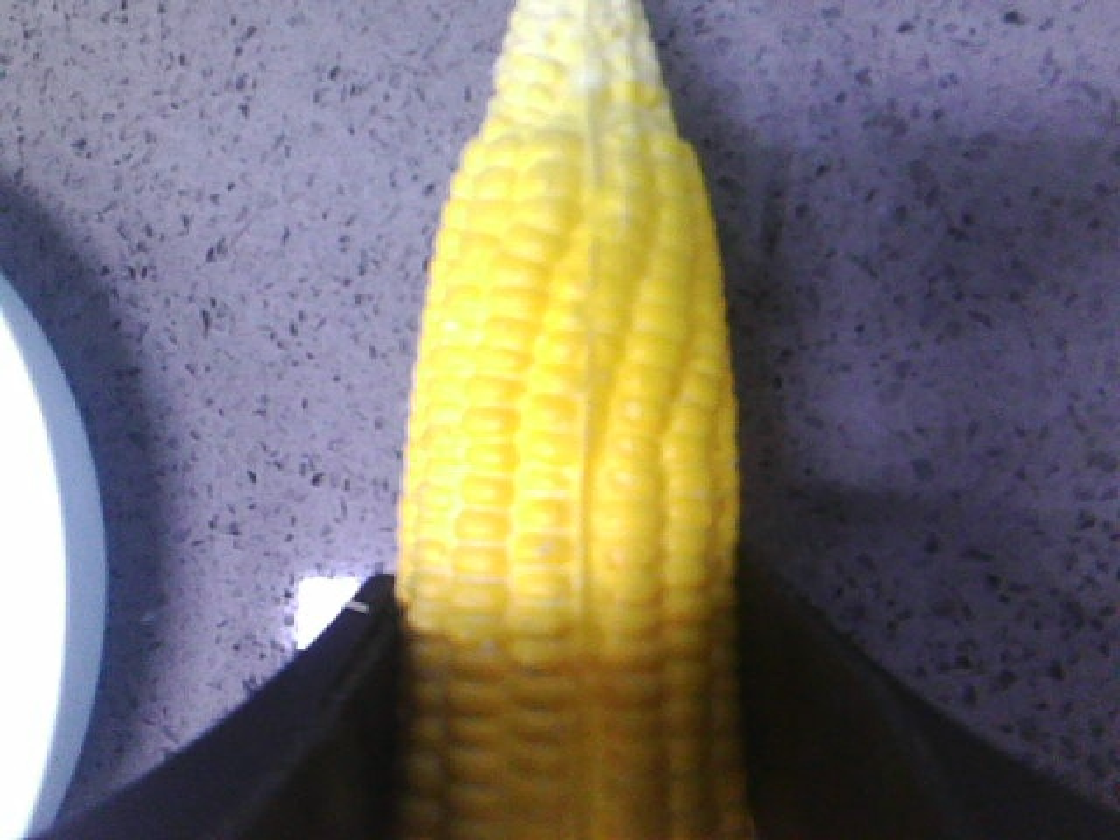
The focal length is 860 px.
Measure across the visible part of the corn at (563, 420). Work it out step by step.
Actual span ≈ 4.1 cm
Opposite edges: (409, 422), (733, 418)
Span in pixels = √((733 - 409)² + (422 - 418)²) = 324 px
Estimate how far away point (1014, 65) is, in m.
0.135
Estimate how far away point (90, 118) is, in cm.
17.2
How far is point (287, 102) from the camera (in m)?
0.162
